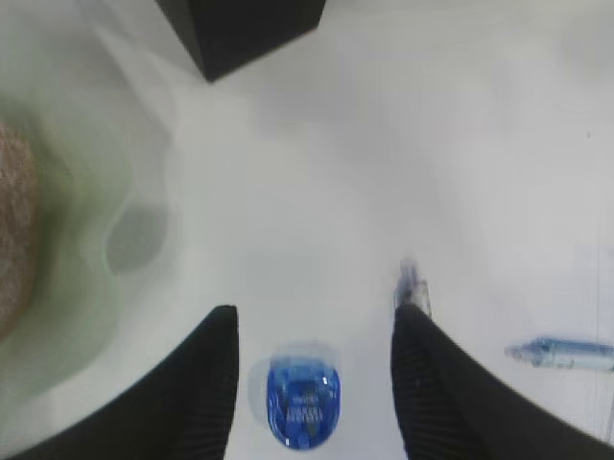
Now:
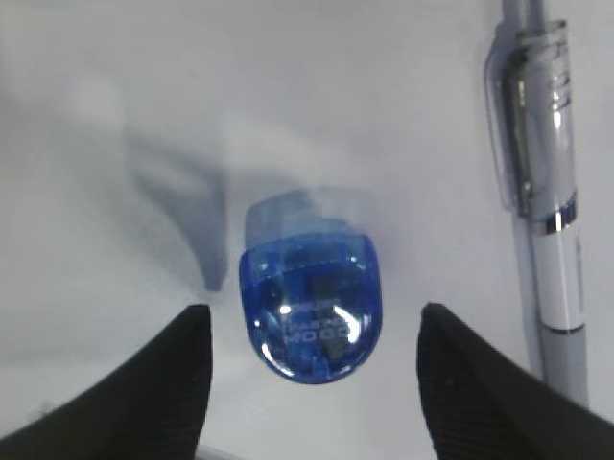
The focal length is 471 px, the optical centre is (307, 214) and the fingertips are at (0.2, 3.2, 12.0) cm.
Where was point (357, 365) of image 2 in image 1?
[323, 442]
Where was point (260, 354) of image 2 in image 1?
[272, 426]
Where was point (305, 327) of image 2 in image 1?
[299, 411]
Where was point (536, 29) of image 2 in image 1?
[414, 283]
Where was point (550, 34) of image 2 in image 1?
[420, 286]
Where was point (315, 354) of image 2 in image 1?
[302, 430]
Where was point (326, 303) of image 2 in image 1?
[311, 398]
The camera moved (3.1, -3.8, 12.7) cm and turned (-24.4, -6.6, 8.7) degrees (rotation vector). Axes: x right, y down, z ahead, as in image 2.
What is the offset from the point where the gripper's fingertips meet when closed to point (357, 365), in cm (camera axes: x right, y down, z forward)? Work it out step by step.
Same point in image 1: (323, 442)
Lens distortion: small
Corrected for the turn = (323, 442) rotated by (24.4, 6.6, -8.7) degrees = (391, 219)
Disparity in y = 219 − 365 = -146 px
Pixels from centre = 219 − 214 = 5 px
Depth = (focal length × move down − pixels from centre × move ahead) ÷ disparity = (471 × (-3.8) − 5 × 12.7) ÷ (-146) = (-1789.8 − 63.5) ÷ (-146) = -1853.3 ÷ (-146) = 12.7 cm
Right of the camera = (x − centre x) × depth ÷ focal length = (357 − 307) × 12.7 ÷ 471 = 1.3 cm
Down from the camera = (y − centre y) × depth ÷ focal length = (365 − 214) × 12.7 ÷ 471 = 4.1 cm
From the fingertips = (right, down, depth) − fingertips = (1.3, 4.1, 12.7) − (0.2, 3.2, 12.0) = (1.1, 0.9, 0.7) cm
Between the fingers? maybe
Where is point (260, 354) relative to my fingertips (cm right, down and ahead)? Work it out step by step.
Same point in image 1: (272, 426)
Lens distortion: small
Corrected for the turn = (272, 426) rotated by (24.4, 6.6, -8.7) degrees = (343, 212)
Disparity in y = 212 − 354 = -142 px
Pixels from centre = 212 − 214 = -2 px
Depth = (focal length × move down − pixels from centre × move ahead) ÷ disparity = (471 × (-3.8) − (-2) × 12.7) ÷ (-142) = (-1789.8 − (-25.4)) ÷ (-142) = -1764.4 ÷ (-142) = 12.4 cm
Right of the camera = (x − centre x) × depth ÷ focal length = (260 − 307) × 12.4 ÷ 471 = -1.2 cm
Down from the camera = (y − centre y) × depth ÷ focal length = (354 − 214) × 12.4 ÷ 471 = 3.7 cm
From the fingertips = (right, down, depth) − fingertips = (-1.2, 3.7, 12.4) − (0.2, 3.2, 12.0) = (-1.4, 0.5, 0.4) cm
Between the fingers? yes
